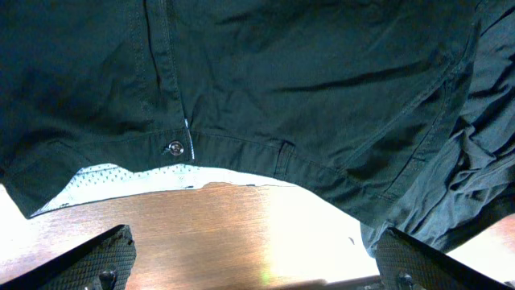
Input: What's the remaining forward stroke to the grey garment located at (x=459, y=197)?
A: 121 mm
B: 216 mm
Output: B
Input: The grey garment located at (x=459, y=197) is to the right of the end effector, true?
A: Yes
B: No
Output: A
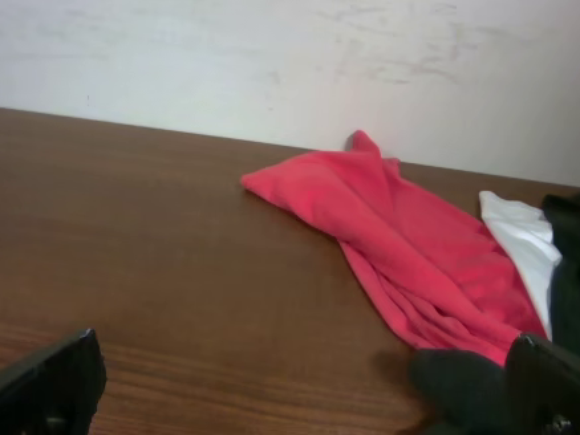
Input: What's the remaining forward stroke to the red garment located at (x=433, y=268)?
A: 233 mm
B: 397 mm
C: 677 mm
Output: A
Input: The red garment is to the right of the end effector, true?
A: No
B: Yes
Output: B
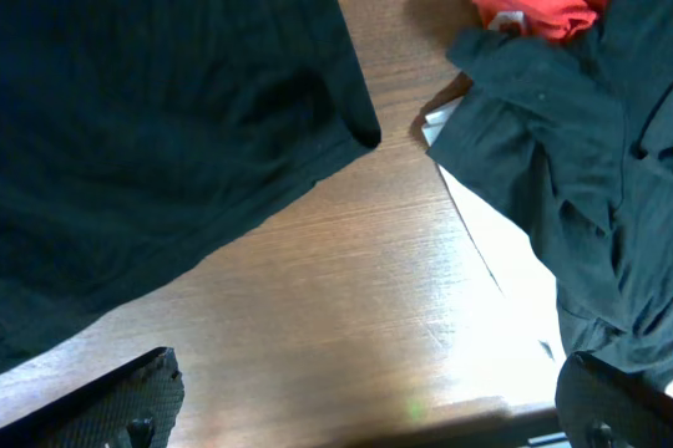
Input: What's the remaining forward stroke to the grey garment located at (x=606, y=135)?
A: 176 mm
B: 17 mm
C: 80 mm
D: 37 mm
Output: A
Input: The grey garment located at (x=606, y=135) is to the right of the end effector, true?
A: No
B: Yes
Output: B
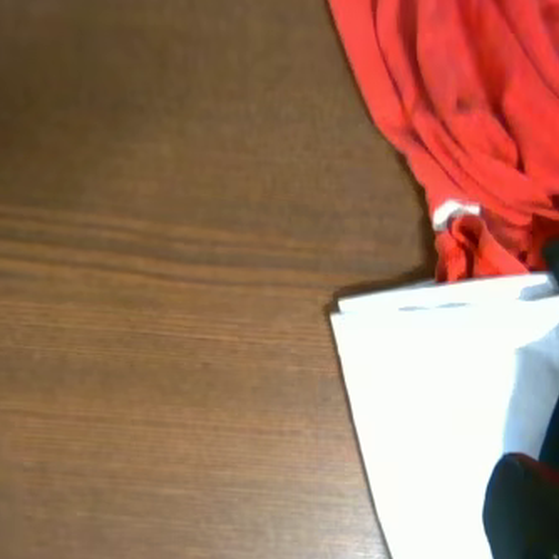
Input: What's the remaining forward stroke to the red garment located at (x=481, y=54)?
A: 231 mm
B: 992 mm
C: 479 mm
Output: A
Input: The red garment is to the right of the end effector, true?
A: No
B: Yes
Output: B
